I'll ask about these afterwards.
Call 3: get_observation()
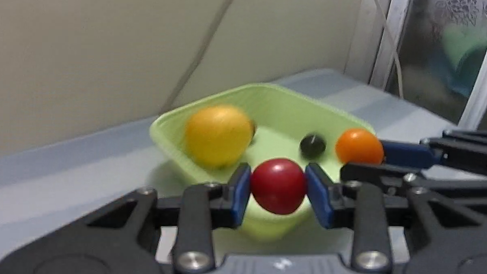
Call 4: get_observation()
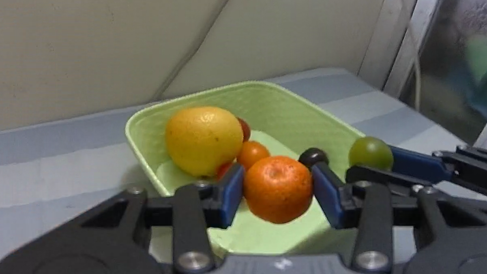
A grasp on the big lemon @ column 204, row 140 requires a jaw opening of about 2.5in.
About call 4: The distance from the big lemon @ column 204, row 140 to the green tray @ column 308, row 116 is 4.7in.
